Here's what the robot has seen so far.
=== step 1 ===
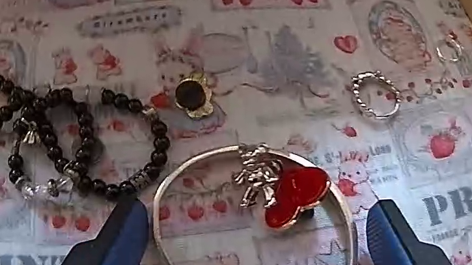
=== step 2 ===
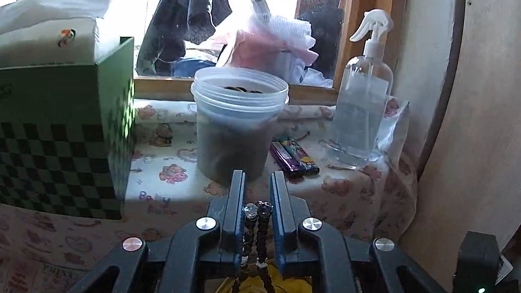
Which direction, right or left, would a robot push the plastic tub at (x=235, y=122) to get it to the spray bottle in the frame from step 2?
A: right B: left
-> A
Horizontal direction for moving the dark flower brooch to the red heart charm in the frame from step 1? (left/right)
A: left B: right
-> B
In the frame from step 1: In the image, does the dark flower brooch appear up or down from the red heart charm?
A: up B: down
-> A
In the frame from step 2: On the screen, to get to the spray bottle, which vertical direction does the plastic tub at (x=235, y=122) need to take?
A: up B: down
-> A
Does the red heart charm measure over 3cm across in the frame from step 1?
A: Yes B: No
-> B
